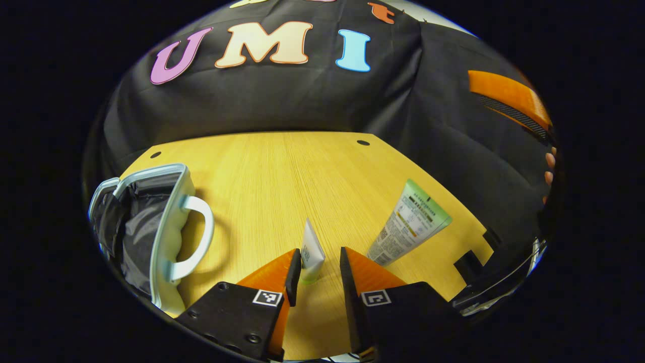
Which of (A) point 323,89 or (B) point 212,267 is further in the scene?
(A) point 323,89

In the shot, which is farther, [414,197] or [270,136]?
[270,136]

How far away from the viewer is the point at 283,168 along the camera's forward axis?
372 millimetres

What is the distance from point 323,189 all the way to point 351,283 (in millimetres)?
249

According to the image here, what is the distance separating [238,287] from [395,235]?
133 mm

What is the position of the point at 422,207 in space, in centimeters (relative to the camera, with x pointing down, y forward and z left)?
(2.0, 10.4, -7.5)

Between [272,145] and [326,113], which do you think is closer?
[272,145]

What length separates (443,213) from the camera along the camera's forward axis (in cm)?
8.9

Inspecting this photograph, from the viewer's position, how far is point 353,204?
0.298 m

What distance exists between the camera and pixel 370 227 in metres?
0.252

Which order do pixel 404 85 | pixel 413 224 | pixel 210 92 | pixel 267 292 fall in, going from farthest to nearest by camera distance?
pixel 404 85 → pixel 210 92 → pixel 413 224 → pixel 267 292

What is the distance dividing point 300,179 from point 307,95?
422 mm

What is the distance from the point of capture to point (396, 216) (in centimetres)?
13.1

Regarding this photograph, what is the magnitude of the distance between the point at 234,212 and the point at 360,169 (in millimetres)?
319

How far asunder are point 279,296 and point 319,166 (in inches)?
14.16

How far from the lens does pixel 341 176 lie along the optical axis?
0.376m

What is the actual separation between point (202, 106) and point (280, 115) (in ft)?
1.083

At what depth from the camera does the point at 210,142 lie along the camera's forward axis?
1.514 feet

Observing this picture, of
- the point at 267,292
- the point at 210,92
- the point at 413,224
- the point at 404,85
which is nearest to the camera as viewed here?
the point at 267,292

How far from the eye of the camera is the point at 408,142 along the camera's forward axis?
0.699 meters

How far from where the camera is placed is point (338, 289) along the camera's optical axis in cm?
15.9

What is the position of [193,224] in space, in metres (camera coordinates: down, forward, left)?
(0.073, 0.192, 0.209)

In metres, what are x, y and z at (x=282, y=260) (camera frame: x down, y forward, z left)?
(0.071, 0.118, 0.034)
